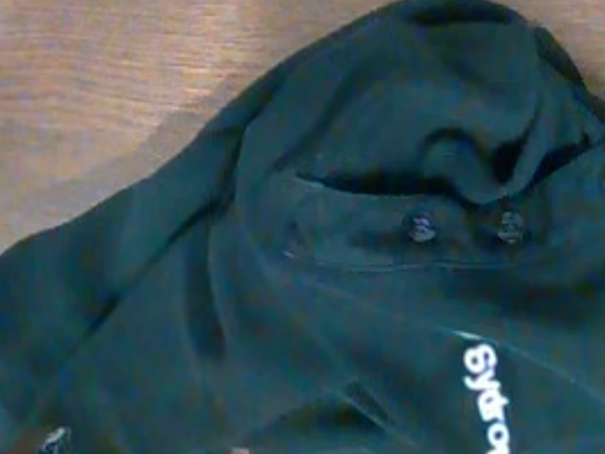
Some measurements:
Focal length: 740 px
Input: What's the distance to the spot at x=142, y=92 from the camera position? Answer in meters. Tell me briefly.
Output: Measured from the camera, the spot at x=142, y=92 is 0.413 m away.
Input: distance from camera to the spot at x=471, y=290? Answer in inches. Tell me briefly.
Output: Relative to the camera, the spot at x=471, y=290 sits at a depth of 10.6 in.
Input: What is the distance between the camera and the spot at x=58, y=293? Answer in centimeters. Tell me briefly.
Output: The distance between the lens and the spot at x=58, y=293 is 38.0 cm.
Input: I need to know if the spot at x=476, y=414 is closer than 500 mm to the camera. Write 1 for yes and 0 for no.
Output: 1
